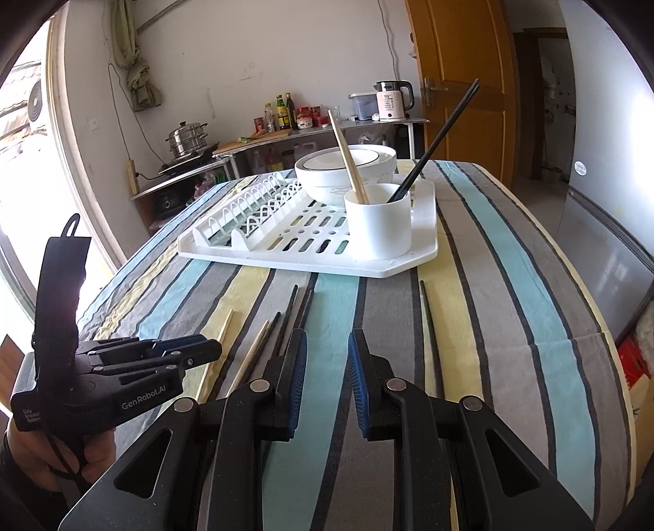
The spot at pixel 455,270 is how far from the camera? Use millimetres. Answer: The camera is 240 mm from the spot at pixel 455,270.
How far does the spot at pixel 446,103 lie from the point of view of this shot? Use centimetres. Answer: 111.4 cm, roughly.
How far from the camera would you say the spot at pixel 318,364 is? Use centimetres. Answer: 18.5 cm, roughly.
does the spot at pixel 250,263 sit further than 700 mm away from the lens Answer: No
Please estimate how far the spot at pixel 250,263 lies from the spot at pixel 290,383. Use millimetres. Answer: ~227 mm
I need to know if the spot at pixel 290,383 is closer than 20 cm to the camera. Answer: Yes
